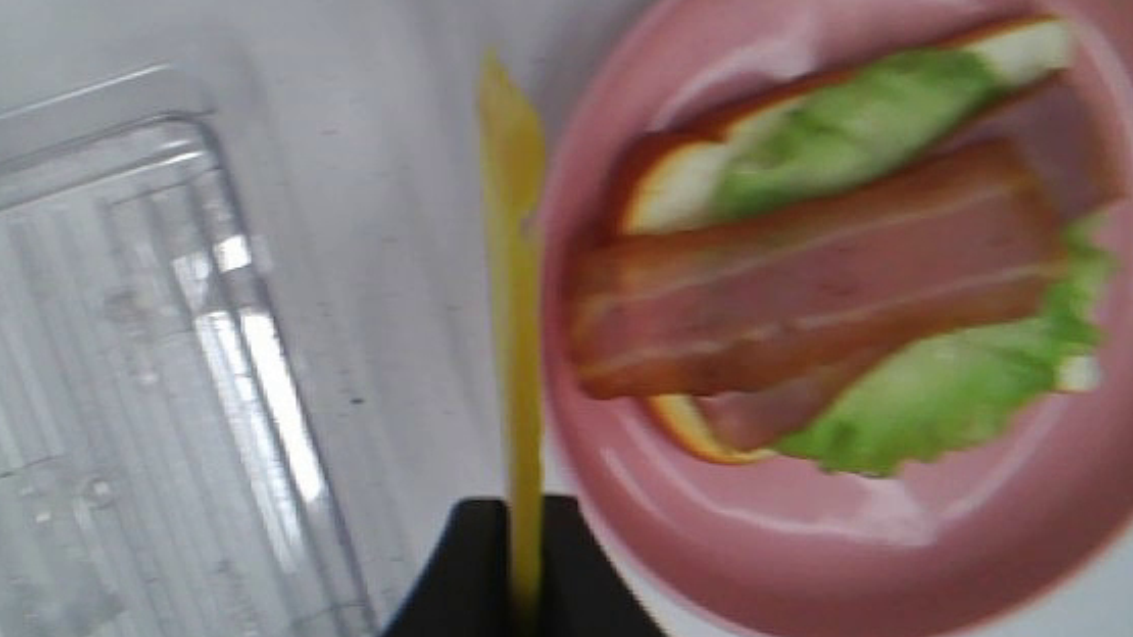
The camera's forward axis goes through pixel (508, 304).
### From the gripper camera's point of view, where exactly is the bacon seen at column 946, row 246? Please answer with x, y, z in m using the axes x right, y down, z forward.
(0.114, -0.015, 0.264)

